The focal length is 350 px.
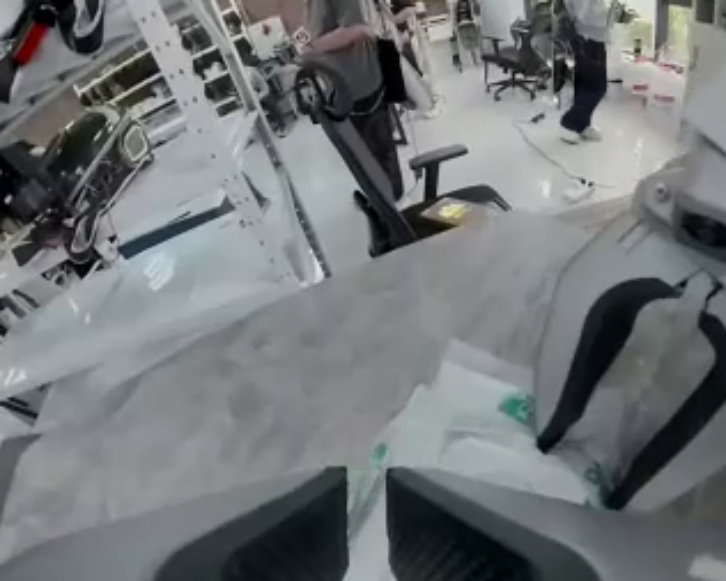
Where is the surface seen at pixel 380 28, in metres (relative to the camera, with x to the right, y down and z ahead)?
(0.089, -1.396, 1.596)

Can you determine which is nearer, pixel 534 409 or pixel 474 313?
pixel 534 409

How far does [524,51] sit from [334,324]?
159.76 inches

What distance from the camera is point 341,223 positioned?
240.9 centimetres

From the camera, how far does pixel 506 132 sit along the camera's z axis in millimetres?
2914

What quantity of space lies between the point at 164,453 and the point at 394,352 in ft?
0.665

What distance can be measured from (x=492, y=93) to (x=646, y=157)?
2097mm

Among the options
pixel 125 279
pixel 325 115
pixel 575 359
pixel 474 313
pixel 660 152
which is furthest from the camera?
pixel 660 152

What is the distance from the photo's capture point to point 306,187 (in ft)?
9.777

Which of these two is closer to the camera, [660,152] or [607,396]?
[607,396]

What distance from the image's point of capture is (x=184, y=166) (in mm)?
821

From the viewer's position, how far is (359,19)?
1425mm

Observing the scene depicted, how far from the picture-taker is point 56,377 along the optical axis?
1.126 metres

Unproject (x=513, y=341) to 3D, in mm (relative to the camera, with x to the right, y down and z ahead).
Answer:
(106, 35, 230)

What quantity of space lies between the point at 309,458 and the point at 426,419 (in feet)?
0.280

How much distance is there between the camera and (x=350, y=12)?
1.403 m

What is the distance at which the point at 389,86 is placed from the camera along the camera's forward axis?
5.683 ft

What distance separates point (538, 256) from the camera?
28.0 centimetres

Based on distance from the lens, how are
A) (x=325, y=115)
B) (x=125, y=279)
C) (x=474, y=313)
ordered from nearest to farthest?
1. (x=474, y=313)
2. (x=325, y=115)
3. (x=125, y=279)

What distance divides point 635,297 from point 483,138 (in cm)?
327.2

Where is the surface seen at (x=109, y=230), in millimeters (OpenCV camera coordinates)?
(-624, -150, 738)

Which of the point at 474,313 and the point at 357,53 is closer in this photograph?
the point at 474,313

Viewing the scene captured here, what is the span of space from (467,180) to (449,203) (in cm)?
142.5
